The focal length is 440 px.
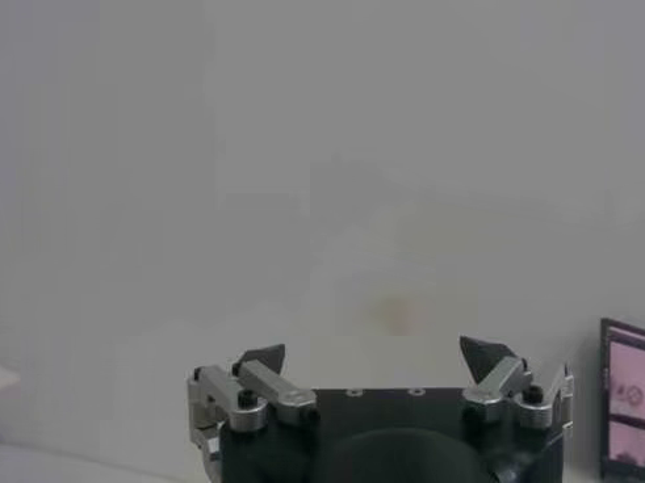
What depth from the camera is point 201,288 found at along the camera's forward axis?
69.0cm

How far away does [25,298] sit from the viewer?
662 millimetres

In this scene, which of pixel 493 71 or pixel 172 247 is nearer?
pixel 172 247

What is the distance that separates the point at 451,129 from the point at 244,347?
0.510 meters

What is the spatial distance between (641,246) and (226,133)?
2.579ft

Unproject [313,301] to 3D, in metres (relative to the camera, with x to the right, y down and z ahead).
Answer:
(-0.014, 0.097, 0.706)

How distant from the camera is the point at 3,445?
61.5 centimetres

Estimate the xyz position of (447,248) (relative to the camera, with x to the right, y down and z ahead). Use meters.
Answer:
(0.216, 0.013, 0.740)

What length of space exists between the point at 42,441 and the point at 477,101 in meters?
0.868

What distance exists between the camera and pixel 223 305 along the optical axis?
2.265ft

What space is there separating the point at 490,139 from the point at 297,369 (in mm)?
522

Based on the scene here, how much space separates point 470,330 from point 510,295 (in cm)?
9.6

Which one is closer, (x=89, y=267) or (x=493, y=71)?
(x=89, y=267)

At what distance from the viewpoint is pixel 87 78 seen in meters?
0.705

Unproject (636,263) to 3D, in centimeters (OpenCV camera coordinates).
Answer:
(59.5, 4.1, 77.5)

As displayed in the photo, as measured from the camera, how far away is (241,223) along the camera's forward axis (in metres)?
0.708

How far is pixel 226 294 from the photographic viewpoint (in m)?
0.693

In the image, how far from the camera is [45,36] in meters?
0.705

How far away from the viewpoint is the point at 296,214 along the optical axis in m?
0.718

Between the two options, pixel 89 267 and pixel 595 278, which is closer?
pixel 89 267

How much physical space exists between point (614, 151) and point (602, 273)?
0.238 metres
